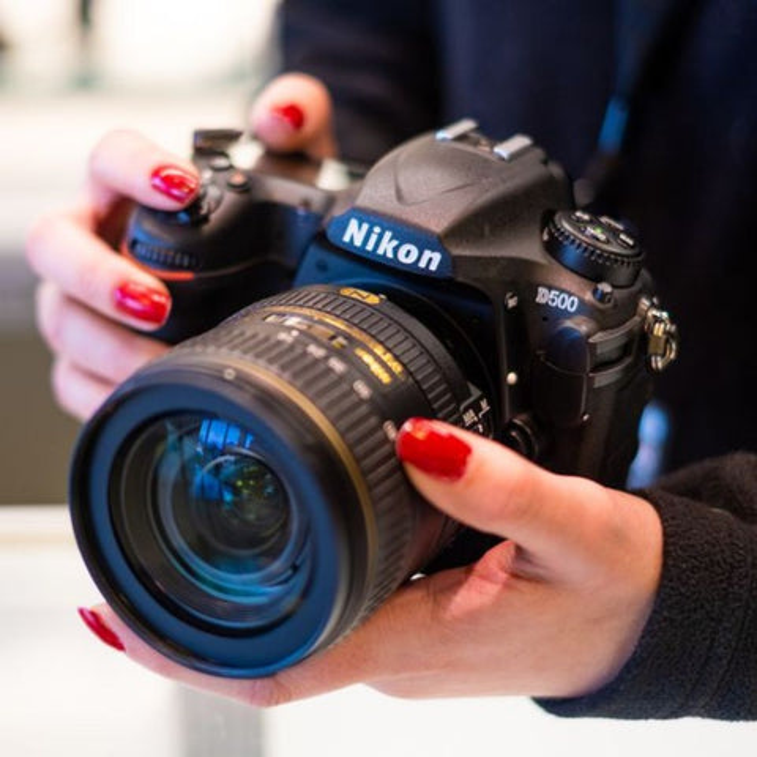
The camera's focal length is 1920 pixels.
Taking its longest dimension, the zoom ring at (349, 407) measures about 0.072 m.
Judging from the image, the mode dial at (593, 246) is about 0.028 m long.
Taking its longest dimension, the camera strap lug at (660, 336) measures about 0.018 m.
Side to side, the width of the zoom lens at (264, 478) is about 0.081 m.
